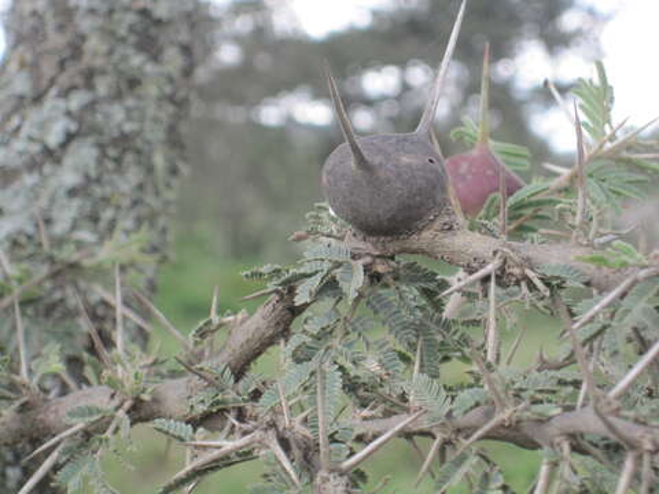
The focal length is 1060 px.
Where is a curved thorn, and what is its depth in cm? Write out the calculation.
Location: (346, 124)
Edges: (326, 62), (363, 169)
Apparent span = √((363 - 326)² + (169 - 62)²) = 113 px
True span ≈ 2.7 cm
Distance = focal length × true span / apparent span = 1060 × 2.7 / 113 = 25.3 cm
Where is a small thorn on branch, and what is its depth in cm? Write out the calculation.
Location: (376, 443)
Edges: (339, 471), (424, 410)
Apparent span = √((424 - 339)² + (471 - 410)²) = 105 px
True span ≈ 2.2 cm
Distance = focal length × true span / apparent span = 1060 × 2.2 / 105 = 22.2 cm
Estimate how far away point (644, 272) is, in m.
0.226
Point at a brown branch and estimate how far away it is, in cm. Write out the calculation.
Location: (489, 247)
Edges: (365, 239), (629, 272)
Apparent span = √((629 - 365)² + (272 - 239)²) = 266 px
True span ≈ 6.4 cm
Distance = focal length × true span / apparent span = 1060 × 6.4 / 266 = 25.5 cm
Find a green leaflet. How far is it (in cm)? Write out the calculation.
Location: (175, 428)
Edges: (151, 423), (194, 435)
Apparent span = √((194 - 151)² + (435 - 423)²) = 45 px
True span ≈ 1.1 cm
Distance = focal length × true span / apparent span = 1060 × 1.1 / 45 = 25.9 cm
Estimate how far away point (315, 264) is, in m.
0.265
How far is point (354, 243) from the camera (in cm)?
27.0
